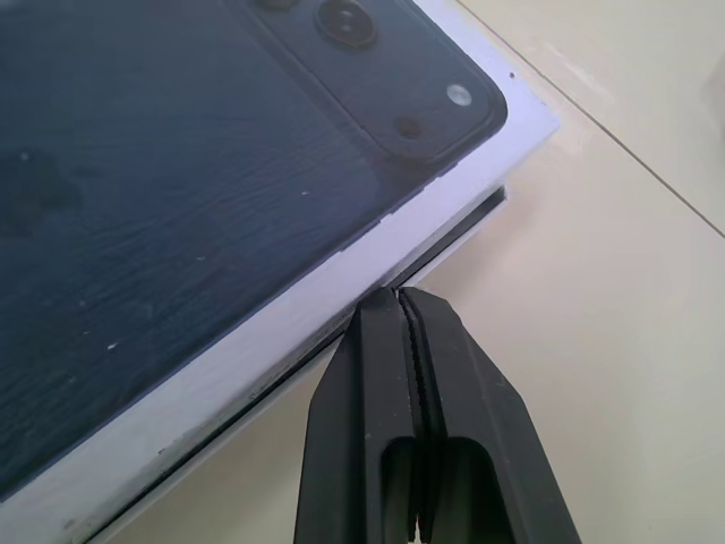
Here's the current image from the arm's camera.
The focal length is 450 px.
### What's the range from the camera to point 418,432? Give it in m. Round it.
Around 0.06 m

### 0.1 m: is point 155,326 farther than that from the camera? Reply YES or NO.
NO

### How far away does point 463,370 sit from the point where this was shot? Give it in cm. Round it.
Around 7 cm

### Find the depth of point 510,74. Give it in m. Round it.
Around 0.12 m

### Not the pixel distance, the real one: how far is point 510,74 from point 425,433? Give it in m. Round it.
Around 0.10 m

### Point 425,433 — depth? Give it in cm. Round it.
Around 6 cm

